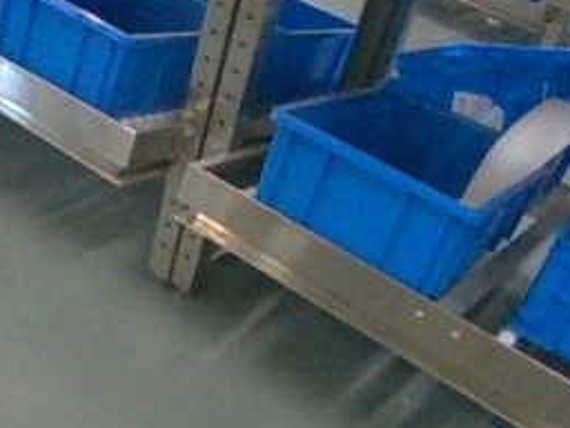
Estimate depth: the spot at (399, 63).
The distance from the camera to the spot at (399, 63) is 1.852 metres.
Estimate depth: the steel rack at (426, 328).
The distance from the camera to the steel rack at (426, 328) is 1.340 metres.
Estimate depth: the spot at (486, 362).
The distance from the camera to the spot at (486, 362) is 1.304 metres.
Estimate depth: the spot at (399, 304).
The distance from the camera to the spot at (399, 304) is 1.352 metres.
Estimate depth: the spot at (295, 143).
The distance from the camera to the spot at (295, 143) is 1.393 metres.
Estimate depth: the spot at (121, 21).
The distance from the camera to the spot at (121, 21) is 1.990 metres.
